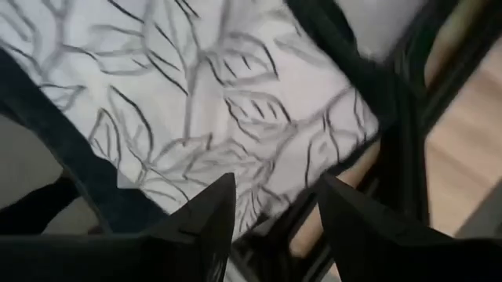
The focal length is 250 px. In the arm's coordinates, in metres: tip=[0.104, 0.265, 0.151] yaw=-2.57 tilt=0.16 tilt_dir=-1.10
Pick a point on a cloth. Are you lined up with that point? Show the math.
Cloth: pixel (276, 117)
Spot straight below the gripper: (262, 137)
Gap right in the picture ~ 0.012 m
Gap up in the picture ~ 0.016 m
Picture right, in the arm's axes = (cos(yaw), sin(yaw)) = (cos(-2.57), sin(-2.57)) = (-0.841, -0.541)
Picture up, in the arm's axes = (-sin(yaw), cos(yaw)) = (0.541, -0.841)
Move = gap right * picture right + gap up * picture up = 0.012 * (-0.841, -0.541) + 0.016 * (0.541, -0.841) = (-0.001, -0.020) m
New position = tip + move = (0.104, 0.265) + (-0.001, -0.020) = (0.103, 0.245) m
Distance to move = sqrt((-0.001)**2 + (-0.020)**2) = 0.02002 m
Lined up (within 0.02 m)? 0.02002 >= 0.02, so no
